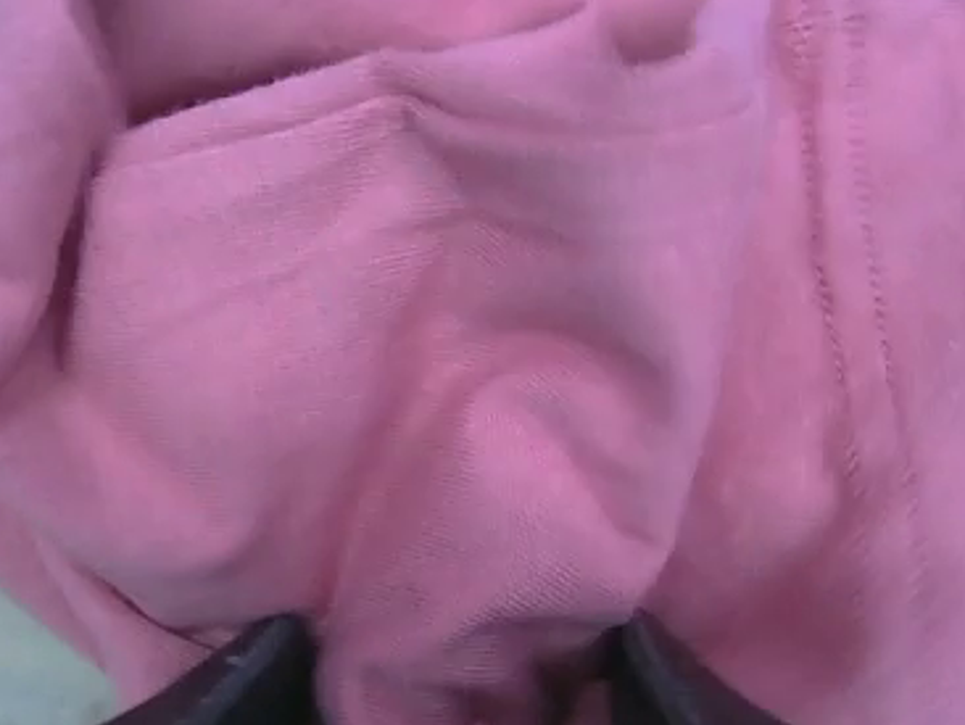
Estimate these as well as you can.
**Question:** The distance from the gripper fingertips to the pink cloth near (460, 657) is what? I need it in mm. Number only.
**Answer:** 23

